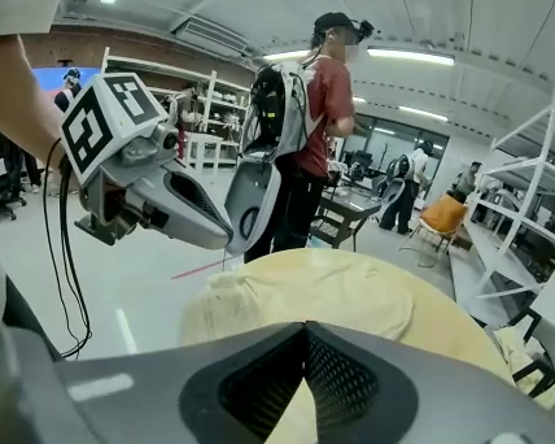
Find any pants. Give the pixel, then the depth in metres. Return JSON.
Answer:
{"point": [307, 281], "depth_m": 0.36}
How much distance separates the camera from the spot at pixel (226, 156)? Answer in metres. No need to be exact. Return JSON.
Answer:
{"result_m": 4.69}
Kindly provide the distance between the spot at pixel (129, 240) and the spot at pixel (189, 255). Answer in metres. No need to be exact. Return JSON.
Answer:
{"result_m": 0.58}
